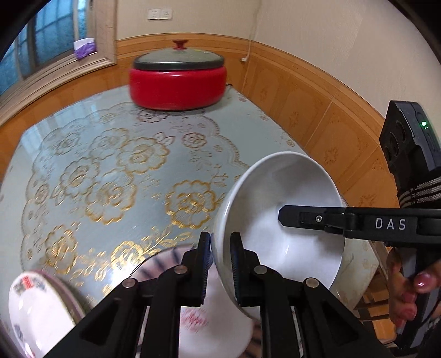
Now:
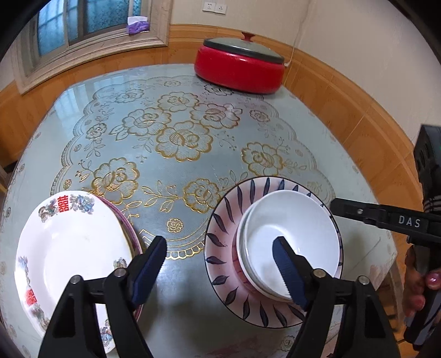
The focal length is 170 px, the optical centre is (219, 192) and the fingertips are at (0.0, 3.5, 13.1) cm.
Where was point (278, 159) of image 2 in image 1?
[210, 198]
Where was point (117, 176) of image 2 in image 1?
[61, 246]
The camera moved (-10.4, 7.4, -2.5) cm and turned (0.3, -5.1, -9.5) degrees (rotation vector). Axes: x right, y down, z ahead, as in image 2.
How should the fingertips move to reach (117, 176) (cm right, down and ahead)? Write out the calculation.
Match in image 1: (61, 246)
Lens distortion: too large to triangulate
Depth ≈ 23.0 cm
Right of the camera ≈ -15.9 cm
Down from the camera ≈ -2.4 cm
From the fingertips = (right, down, depth) − fingertips = (-15.9, -2.4, 23.0) − (0.0, 3.5, 13.1) = (-15.9, -5.9, 9.9) cm
Would closing now pinch that exact spot? no
